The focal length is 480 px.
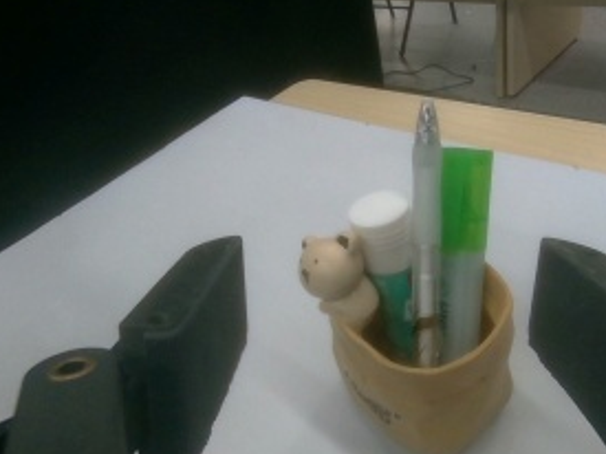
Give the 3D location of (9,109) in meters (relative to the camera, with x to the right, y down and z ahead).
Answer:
(-0.427, -0.173, 0.742)

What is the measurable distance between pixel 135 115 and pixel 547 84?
5.276 ft

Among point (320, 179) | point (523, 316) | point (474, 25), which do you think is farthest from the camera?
point (474, 25)

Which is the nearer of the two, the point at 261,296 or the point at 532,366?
the point at 532,366

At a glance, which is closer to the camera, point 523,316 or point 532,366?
point 532,366

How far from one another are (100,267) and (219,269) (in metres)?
0.355

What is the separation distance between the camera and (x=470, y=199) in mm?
181

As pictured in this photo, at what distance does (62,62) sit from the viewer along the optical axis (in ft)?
2.547

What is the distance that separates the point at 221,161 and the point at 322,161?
112 millimetres

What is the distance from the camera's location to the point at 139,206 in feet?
1.525

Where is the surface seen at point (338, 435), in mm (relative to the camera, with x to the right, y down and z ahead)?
(18, 105, 238)

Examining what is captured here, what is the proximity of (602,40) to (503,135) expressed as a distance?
2.030 metres

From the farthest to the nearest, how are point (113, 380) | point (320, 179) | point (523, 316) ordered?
point (320, 179)
point (523, 316)
point (113, 380)

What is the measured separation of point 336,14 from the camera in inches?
46.08

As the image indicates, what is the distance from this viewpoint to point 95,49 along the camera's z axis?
80.5 centimetres

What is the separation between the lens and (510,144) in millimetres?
417

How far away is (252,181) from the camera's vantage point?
44.7cm

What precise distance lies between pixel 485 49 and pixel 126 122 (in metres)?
1.791

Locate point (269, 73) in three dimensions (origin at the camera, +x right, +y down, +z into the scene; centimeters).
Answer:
(-6.9, -33.3, 105.8)

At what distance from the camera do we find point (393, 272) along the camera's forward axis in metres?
0.195

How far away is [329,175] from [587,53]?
79.36 inches

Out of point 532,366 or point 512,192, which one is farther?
point 512,192

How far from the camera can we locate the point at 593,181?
0.324 m
